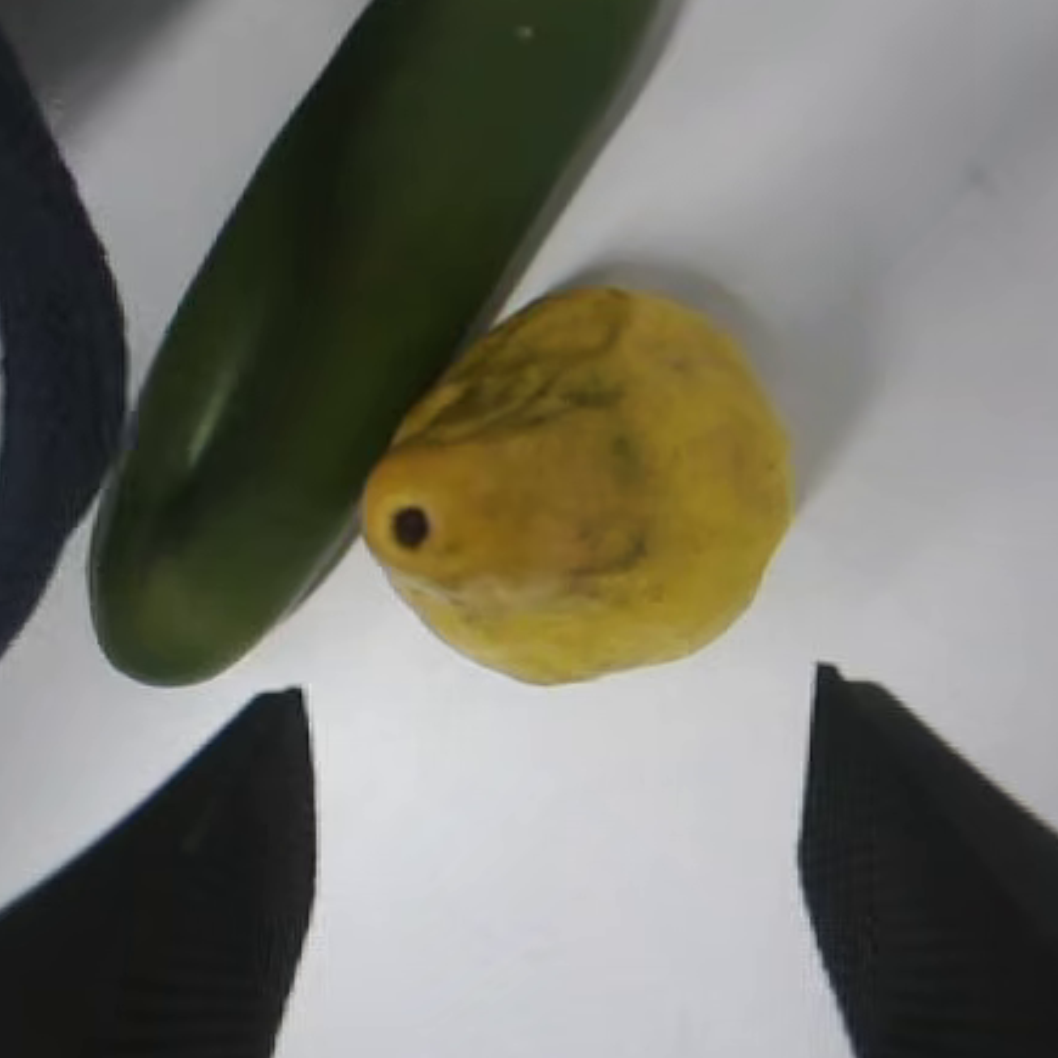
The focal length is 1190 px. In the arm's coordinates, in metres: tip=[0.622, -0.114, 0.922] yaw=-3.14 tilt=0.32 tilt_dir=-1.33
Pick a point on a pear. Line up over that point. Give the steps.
Pear: pixel (594, 480)
Spot straight below the gripper: (585, 637)
Offset right in the picture ≈ 0.002 m
Offset up in the picture ≈ 0.025 m
Picture right, in the arm's axes = (cos(yaw), sin(yaw)) = (cos(-3.14), sin(-3.14)) = (-1.000, -0.002)
Picture up, in the arm's axes = (-sin(yaw), cos(yaw)) = (0.002, -1.000)
Move = offset right × picture right + offset up × picture up = 0.002 × (-1.000, -0.002) + 0.025 × (0.002, -1.000) = (-0.002, -0.025) m
Goal = tip + move = (0.622, -0.114) + (-0.002, -0.025) = (0.620, -0.139) m
Length of the move = √((-0.002)² + (-0.025)²) = 0.025 m
Already lined up (within 0.02 m)? 0.025 ≥ 0.02, so no
